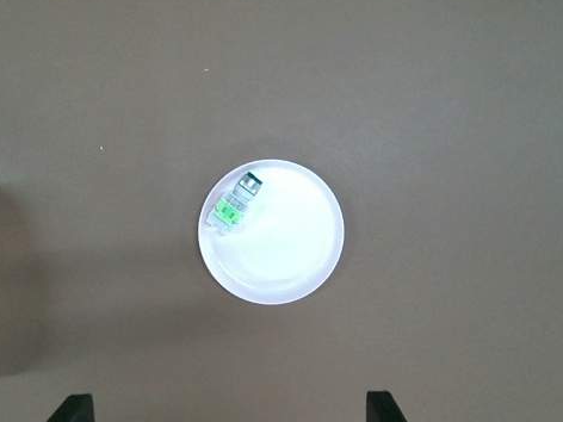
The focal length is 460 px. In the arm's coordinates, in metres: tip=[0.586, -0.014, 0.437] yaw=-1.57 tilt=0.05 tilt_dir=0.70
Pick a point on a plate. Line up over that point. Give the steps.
Plate: at (280, 252)
Spot straight below the gripper: (260, 251)
Error right in the picture ≈ 0.026 m
Error up in the picture ≈ 0.000 m
Picture right, in the arm's axes = (cos(yaw), sin(yaw)) = (cos(-1.57), sin(-1.57)) = (0.001, -1.000)
Picture up, in the arm's axes = (-sin(yaw), cos(yaw)) = (1.000, 0.001)
Move = error right × picture right + error up × picture up = 0.026 × (0.001, -1.000) + 0.000 × (1.000, 0.001) = (0.000, -0.026) m
Goal = tip + move = (0.586, -0.014) + (0.000, -0.026) = (0.586, -0.040) m
Distance to move = √(0.000² + (-0.026)²) = 0.026 m
Already lined up (within 0.02 m)? 0.026 ≥ 0.02, so no
